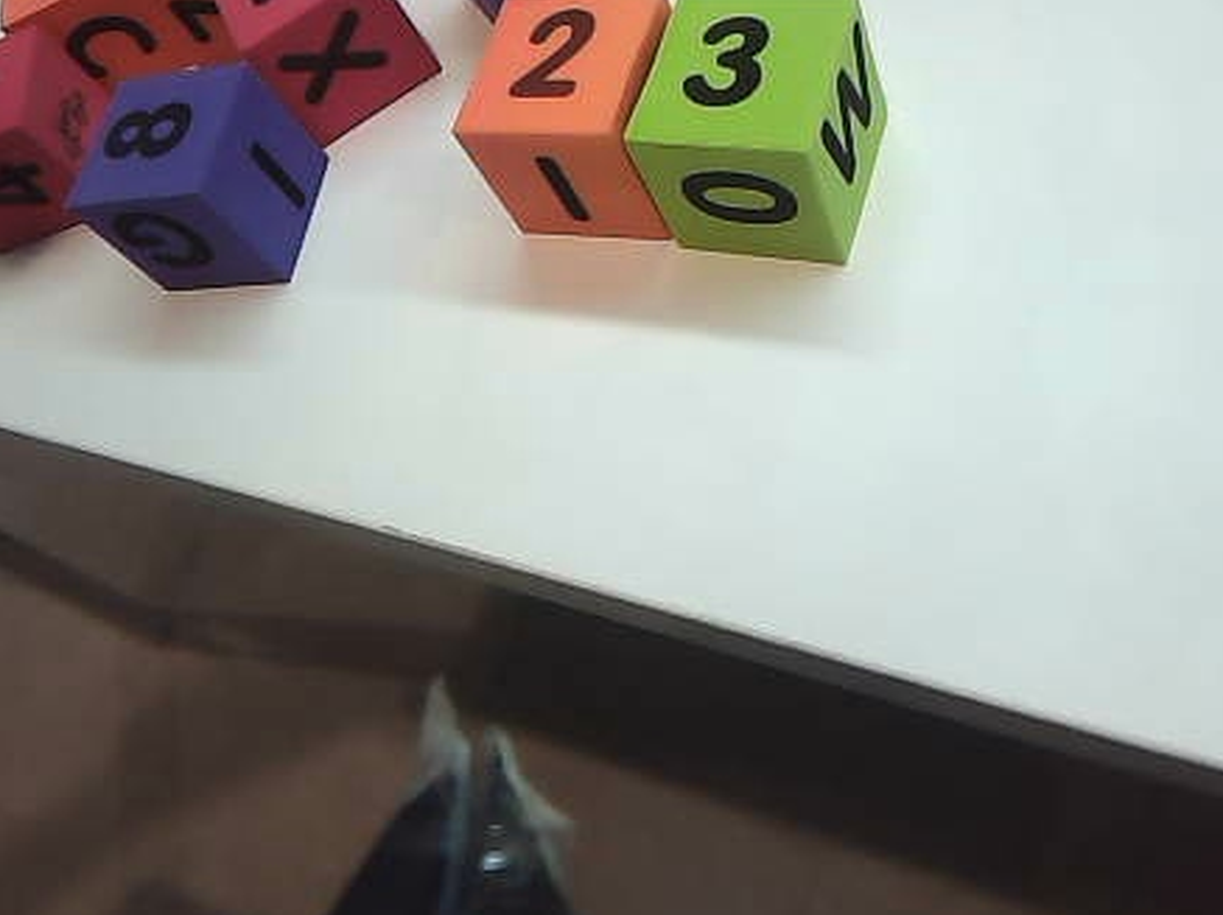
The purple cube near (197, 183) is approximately 6.7 cm in width.
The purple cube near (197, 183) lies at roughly 37.1 cm from the camera.
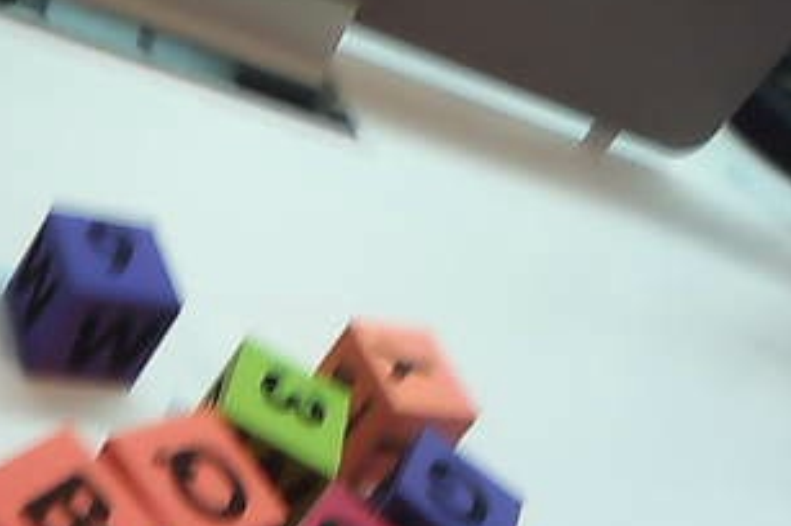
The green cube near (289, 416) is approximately 6.4 cm in width.
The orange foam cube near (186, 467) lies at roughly 41.0 cm from the camera.
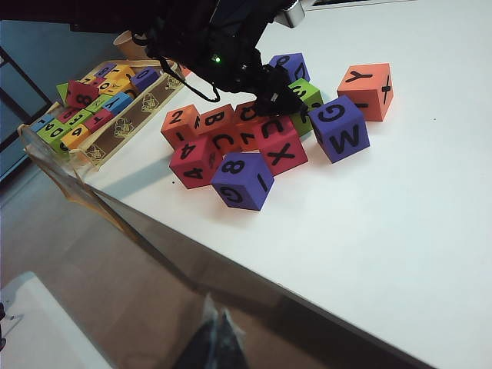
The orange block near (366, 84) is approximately 7.3 cm in width.
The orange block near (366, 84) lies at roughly 42.2 cm from the camera.
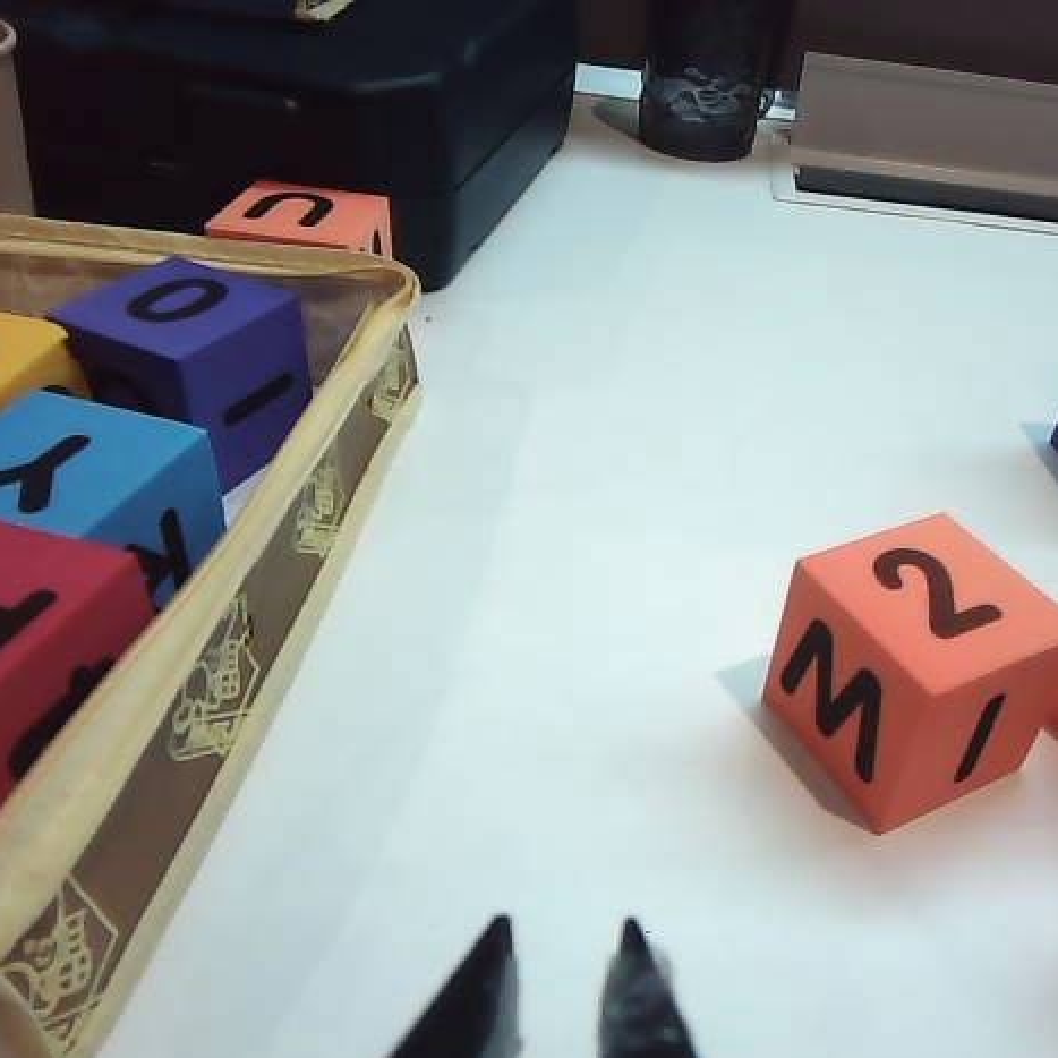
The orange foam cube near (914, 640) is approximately 6.9 cm in width.
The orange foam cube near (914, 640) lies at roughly 23.4 cm from the camera.
